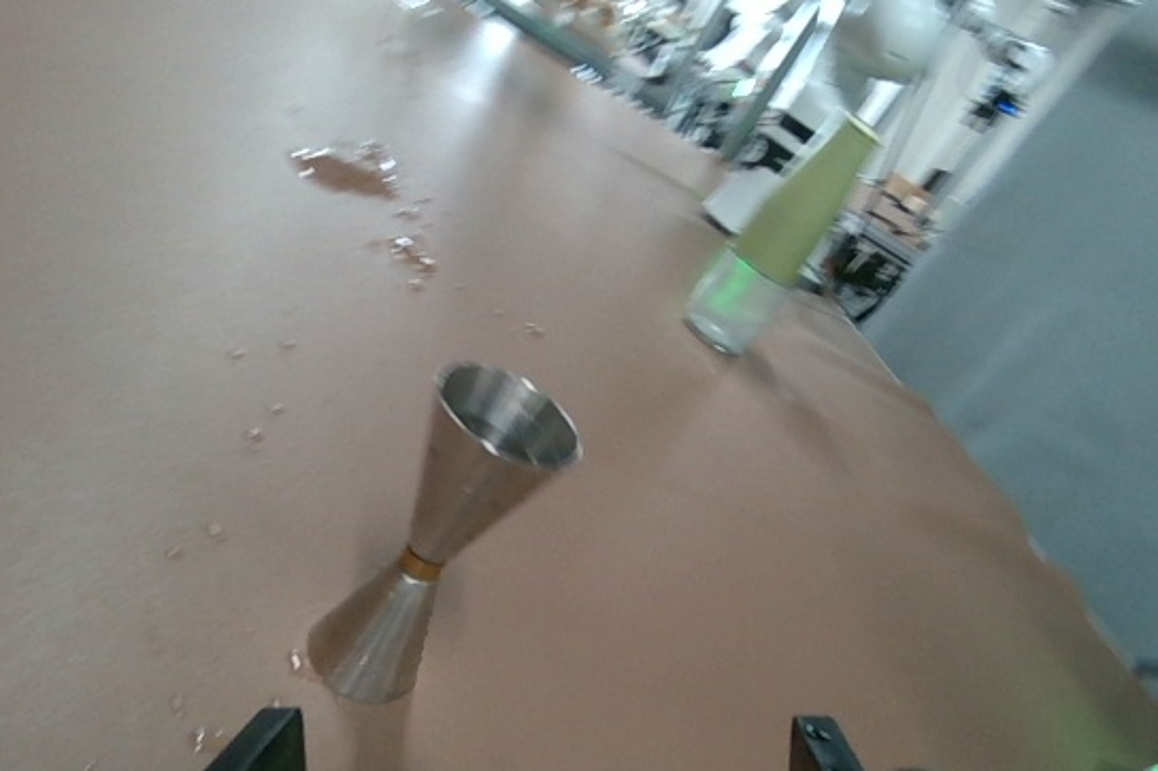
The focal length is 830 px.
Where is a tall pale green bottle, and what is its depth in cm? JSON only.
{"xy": [752, 273], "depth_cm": 76.7}
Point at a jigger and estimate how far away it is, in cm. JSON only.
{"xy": [469, 497], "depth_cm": 23.9}
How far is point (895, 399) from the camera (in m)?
1.02
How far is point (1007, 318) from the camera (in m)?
1.79
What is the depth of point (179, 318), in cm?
39.2
